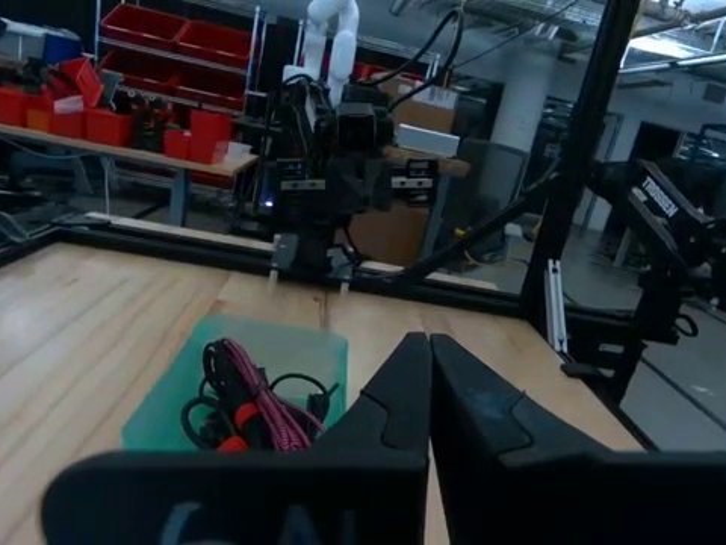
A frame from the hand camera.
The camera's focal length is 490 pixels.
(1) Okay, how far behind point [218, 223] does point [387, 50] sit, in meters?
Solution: 1.5m
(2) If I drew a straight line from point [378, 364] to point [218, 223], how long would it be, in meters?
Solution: 3.1m
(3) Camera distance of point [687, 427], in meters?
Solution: 2.4m
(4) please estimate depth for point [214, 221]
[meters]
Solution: 3.5m
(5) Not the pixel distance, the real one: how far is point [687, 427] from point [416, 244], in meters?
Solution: 1.7m
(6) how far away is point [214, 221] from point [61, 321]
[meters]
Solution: 3.1m
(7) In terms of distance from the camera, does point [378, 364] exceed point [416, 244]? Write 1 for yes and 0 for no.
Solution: 0
